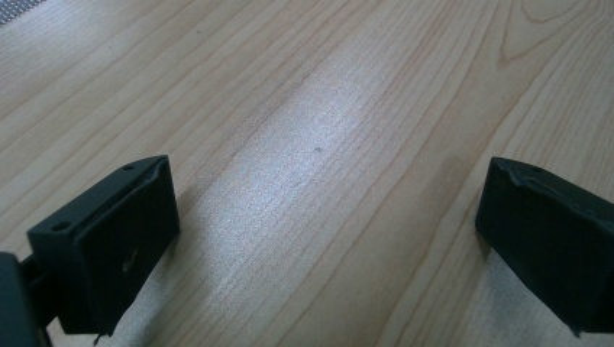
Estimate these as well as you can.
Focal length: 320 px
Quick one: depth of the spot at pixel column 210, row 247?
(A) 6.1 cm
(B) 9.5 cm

B

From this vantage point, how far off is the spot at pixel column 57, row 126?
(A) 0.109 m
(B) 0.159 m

A

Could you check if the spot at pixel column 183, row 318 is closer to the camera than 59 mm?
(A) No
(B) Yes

A

